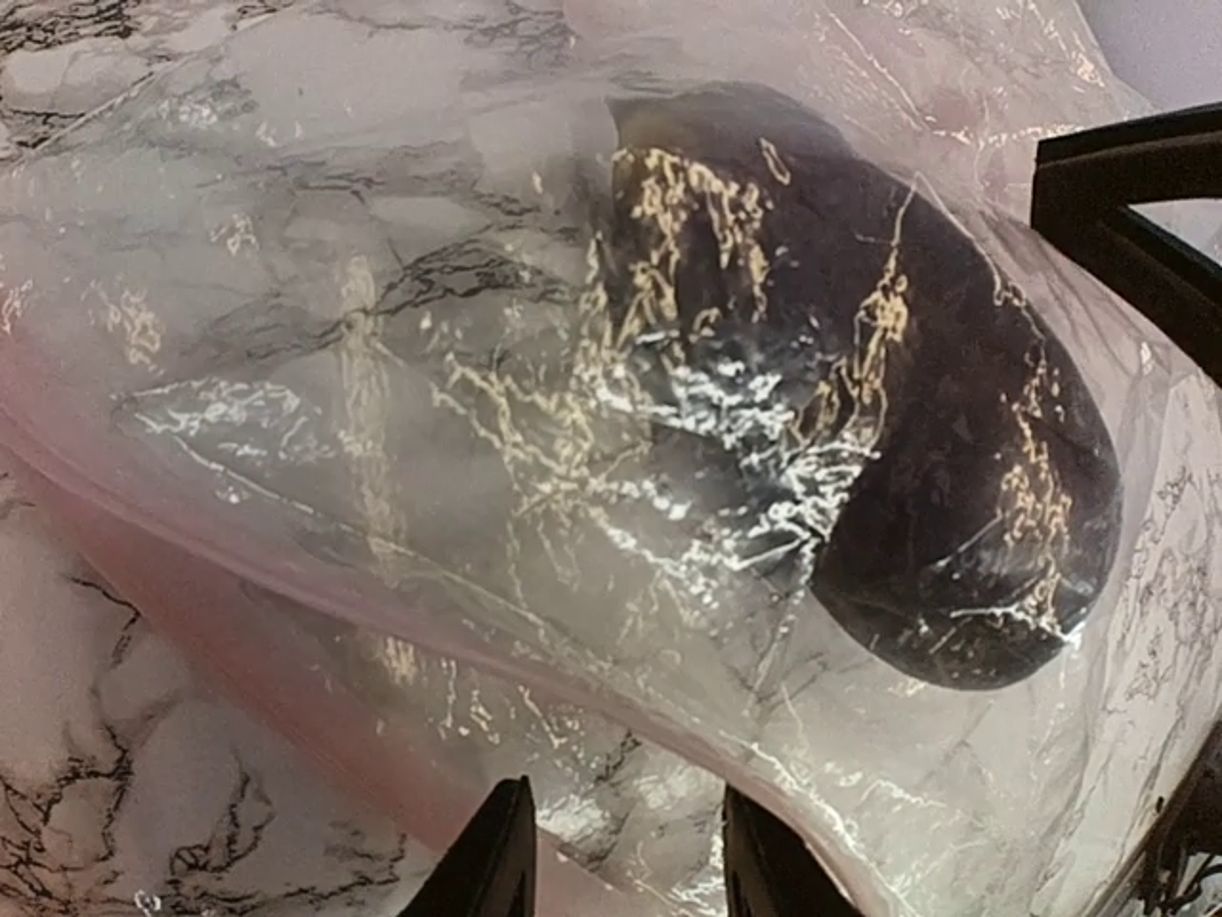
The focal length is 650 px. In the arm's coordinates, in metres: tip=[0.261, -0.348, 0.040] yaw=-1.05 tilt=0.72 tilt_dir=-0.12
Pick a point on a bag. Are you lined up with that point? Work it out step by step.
Bag: pixel (617, 415)
Going straight down, the gripper lands at: (556, 757)
Gap right in the picture: about 0.015 m
Gap up in the picture: about 0.070 m
Picture right, in the arm's axes = (cos(yaw), sin(yaw)) = (cos(-1.05), sin(-1.05)) = (0.498, -0.867)
Picture up, in the arm's axes = (-sin(yaw), cos(yaw)) = (0.867, 0.498)
Move = gap right * picture right + gap up * picture up = 0.015 * (0.498, -0.867) + 0.070 * (0.867, 0.498) = (0.068, 0.022) m
Goal = tip + move = (0.261, -0.348) + (0.068, 0.022) = (0.329, -0.326) m
Length of the move = sqrt(0.068^2 + 0.022^2) = 0.071 m
Lined up (within 0.02 m)? 0.071 >= 0.02, so no
